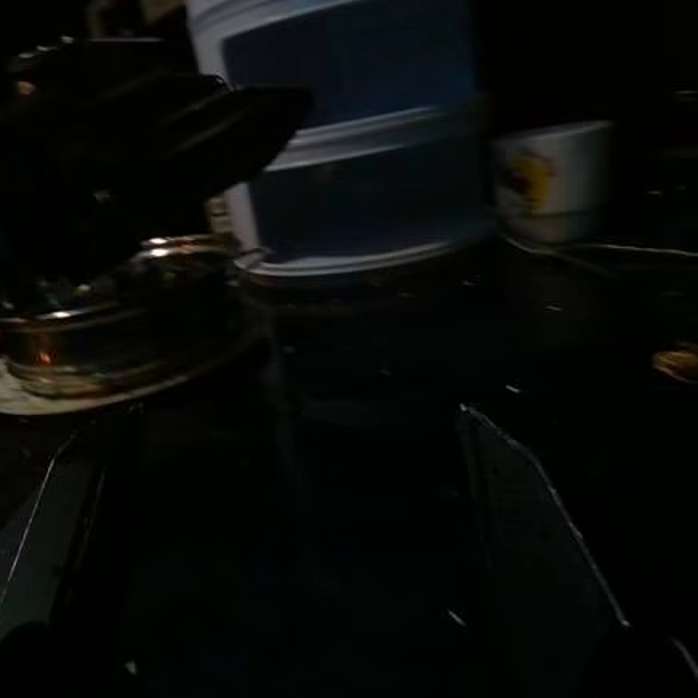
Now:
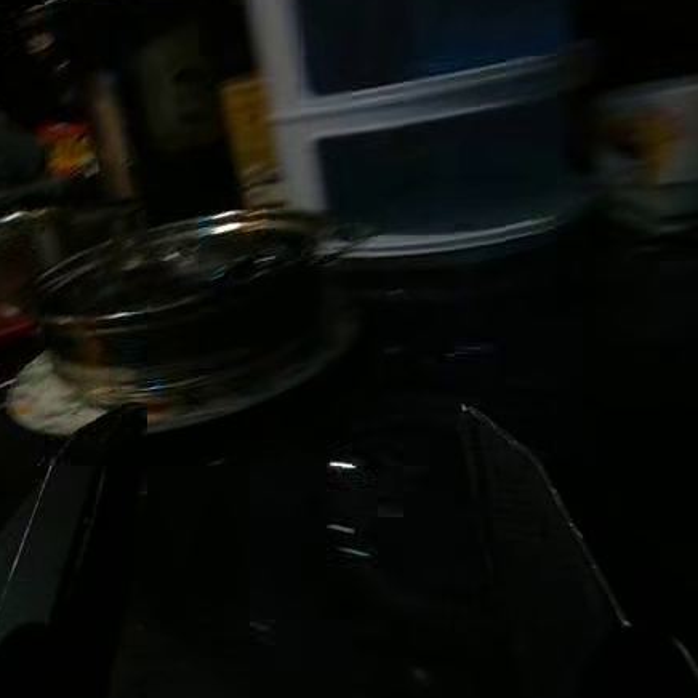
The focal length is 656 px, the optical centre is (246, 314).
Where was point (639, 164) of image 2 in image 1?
[524, 197]
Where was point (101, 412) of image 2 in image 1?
[46, 399]
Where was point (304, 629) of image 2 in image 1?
[155, 534]
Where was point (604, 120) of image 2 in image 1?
[496, 160]
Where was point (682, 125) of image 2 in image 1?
[556, 165]
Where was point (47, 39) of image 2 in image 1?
[29, 84]
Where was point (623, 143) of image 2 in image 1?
[511, 179]
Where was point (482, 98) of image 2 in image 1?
[382, 141]
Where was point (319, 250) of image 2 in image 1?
[229, 267]
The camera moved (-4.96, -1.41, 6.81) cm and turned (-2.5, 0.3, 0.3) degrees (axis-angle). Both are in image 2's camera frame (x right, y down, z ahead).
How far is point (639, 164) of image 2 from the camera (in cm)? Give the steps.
Same point in image 1: (524, 197)
Lens distortion: small
Corrected for the turn = (524, 197) rotated by (2.5, -0.3, -0.3) degrees = (522, 166)
Parallax in x = 522 − 639 = -117 px
Pixels from centre = 522 − 246 = 276 px
Depth = (focal length × move right − pixels from centre × move ahead) ÷ parallax = (656 × (-4.96) − 276 × 6.81) ÷ (-117) = (-3253.76 − 1879.56) ÷ (-117) = -5133.32 ÷ (-117) = 43.9 cm
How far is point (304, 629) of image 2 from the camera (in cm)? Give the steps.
Same point in image 1: (155, 534)
Lens distortion: small
Corrected for the turn = (155, 534) rotated by (2.5, -0.3, -0.3) degrees = (154, 503)
Parallax in x = 154 − 304 = -150 px
Pixels from centre = 154 − 246 = -92 px
Depth = (focal length × move right − pixels from centre × move ahead) ÷ parallax = (656 × (-4.96) − (-92) × 6.81) ÷ (-150) = (-3253.76 − (-626.52)) ÷ (-150) = -2627.24 ÷ (-150) = 17.5 cm
